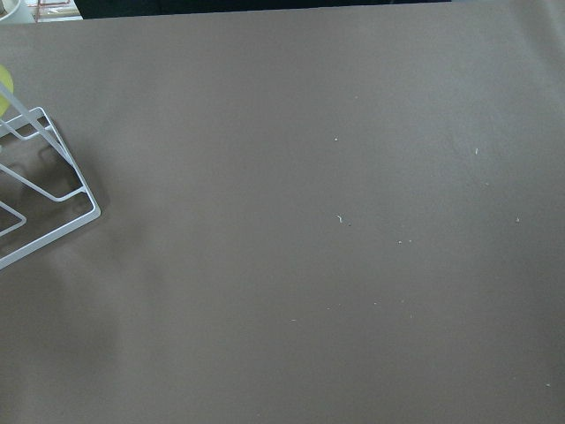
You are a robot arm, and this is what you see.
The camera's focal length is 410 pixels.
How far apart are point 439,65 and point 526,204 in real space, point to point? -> 180 millimeters.
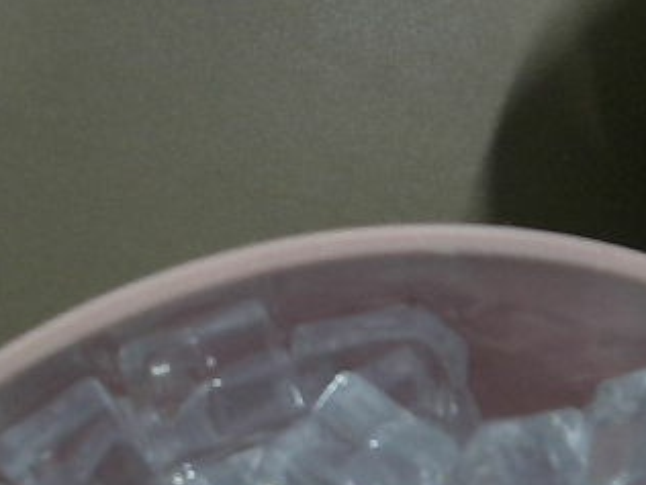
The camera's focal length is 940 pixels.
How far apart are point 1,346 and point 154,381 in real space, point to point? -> 46 millimeters.
